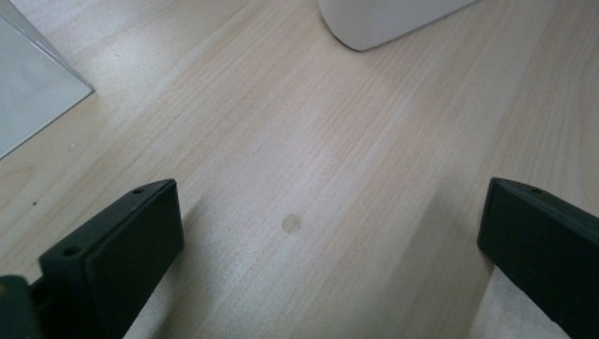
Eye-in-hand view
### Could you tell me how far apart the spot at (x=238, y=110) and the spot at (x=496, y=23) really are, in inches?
5.1 inches

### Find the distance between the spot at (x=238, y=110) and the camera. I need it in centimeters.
Looks like 11.8 centimeters.

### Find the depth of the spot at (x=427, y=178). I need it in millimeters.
I'd say 106 millimeters.

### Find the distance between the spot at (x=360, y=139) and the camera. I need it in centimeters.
Maybe 11.3 centimeters.

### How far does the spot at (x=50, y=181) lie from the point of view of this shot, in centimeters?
Estimated at 10.4 centimeters.

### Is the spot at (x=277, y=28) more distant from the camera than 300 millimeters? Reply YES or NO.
NO.

